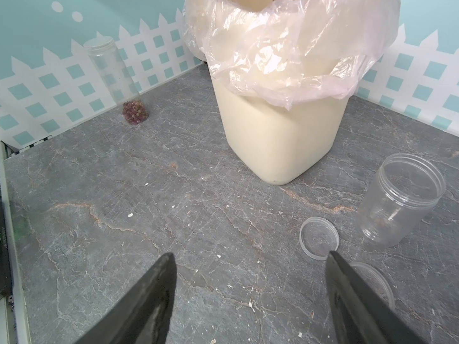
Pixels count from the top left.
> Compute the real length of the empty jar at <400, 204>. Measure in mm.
130 mm or so.
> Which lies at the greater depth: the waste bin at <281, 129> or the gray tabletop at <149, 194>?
The farther one is the gray tabletop.
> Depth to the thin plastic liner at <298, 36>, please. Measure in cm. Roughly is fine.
About 17 cm.
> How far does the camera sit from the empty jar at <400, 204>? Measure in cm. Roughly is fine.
24 cm from the camera.
